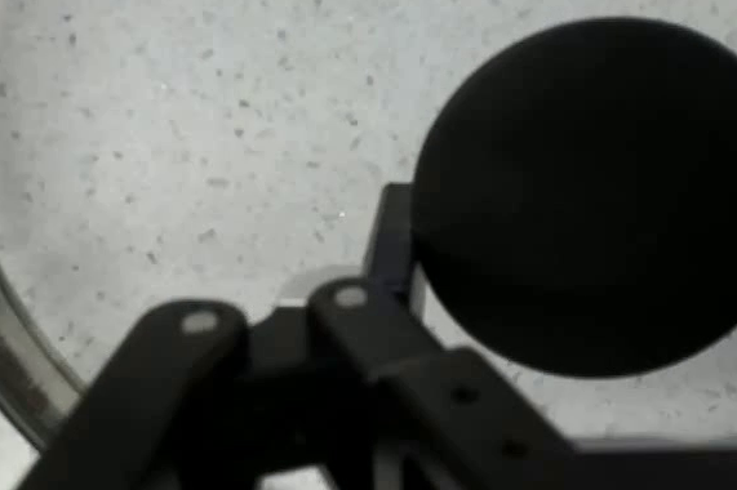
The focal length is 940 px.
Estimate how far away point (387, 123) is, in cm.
22.0
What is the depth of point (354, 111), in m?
0.219
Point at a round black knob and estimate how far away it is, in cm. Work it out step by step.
Position in the image: (608, 190)
Opposite edges: (607, 19), (607, 375)
Span in the image = 375 − 19 = 356 px
Physical span ≈ 5.6 cm
Depth = focal length × physical span ÷ span in the image = 940 × 5.6 ÷ 356 = 14.8 cm
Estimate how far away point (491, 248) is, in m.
0.146
